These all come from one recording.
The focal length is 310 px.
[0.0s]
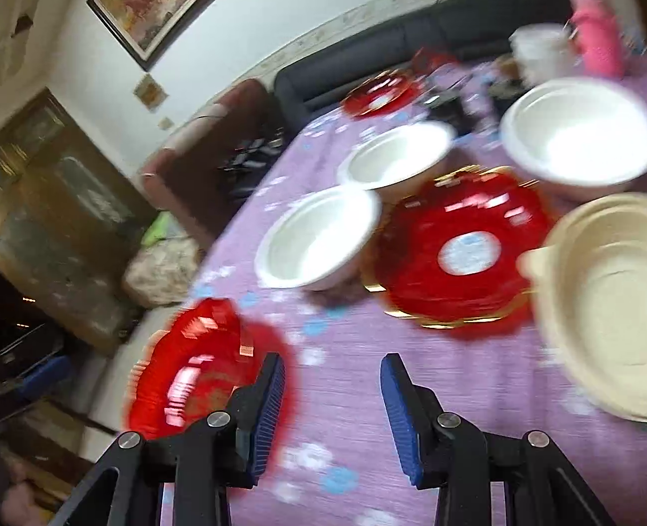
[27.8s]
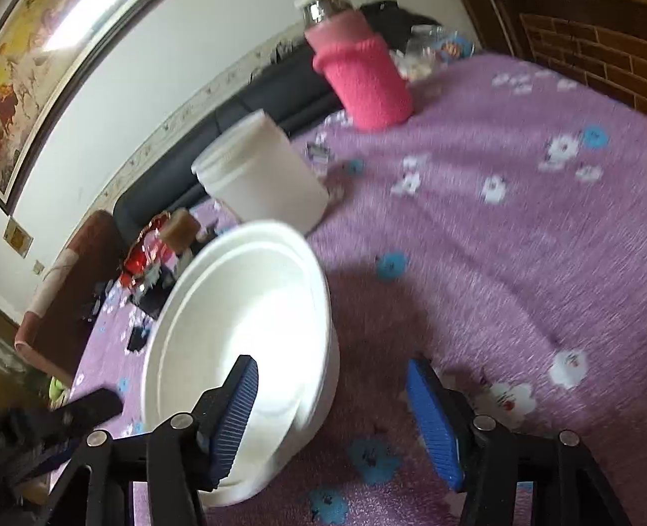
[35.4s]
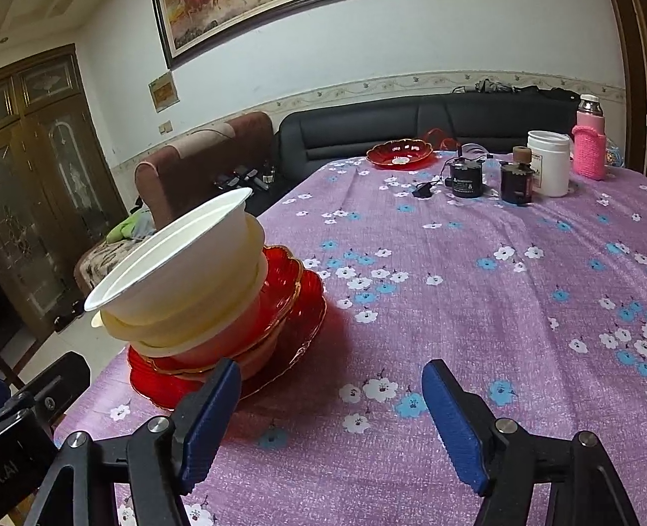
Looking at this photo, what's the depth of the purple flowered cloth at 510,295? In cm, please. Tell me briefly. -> About 27.2 centimetres from the camera.
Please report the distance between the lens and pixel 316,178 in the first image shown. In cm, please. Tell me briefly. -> Close to 49.2 centimetres.
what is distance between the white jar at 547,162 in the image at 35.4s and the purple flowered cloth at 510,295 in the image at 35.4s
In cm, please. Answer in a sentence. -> They're about 30.7 centimetres apart.
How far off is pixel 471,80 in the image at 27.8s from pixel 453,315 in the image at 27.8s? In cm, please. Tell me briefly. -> Around 33.1 centimetres, point to point.
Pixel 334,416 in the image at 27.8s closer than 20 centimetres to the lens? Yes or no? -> Yes
